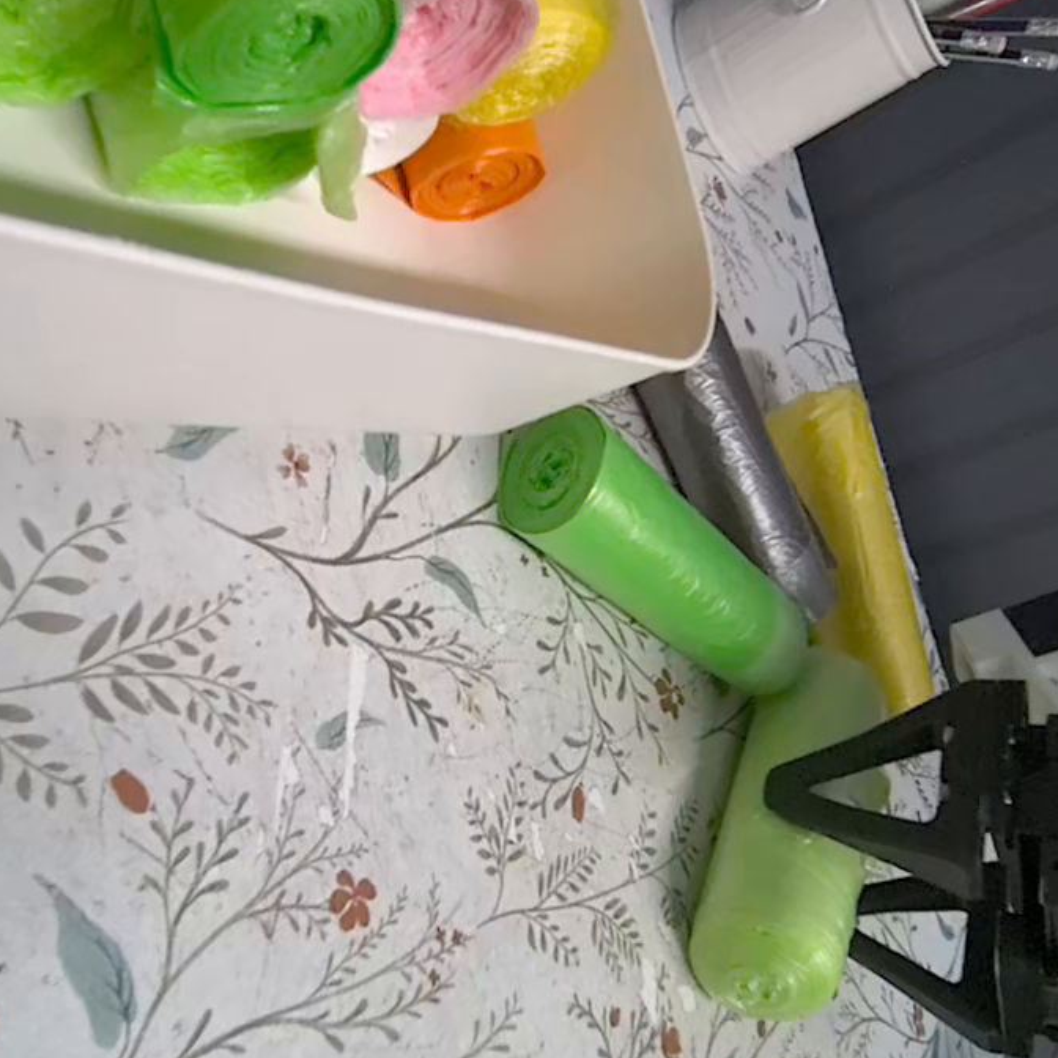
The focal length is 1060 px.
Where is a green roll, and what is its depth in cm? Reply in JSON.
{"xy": [583, 496], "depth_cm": 31.3}
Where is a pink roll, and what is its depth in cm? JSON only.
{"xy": [447, 51], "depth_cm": 24.3}
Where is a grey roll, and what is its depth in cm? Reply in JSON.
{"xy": [699, 405], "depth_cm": 41.0}
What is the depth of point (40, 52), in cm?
20.7
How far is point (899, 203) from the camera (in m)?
0.710
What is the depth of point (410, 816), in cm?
26.9
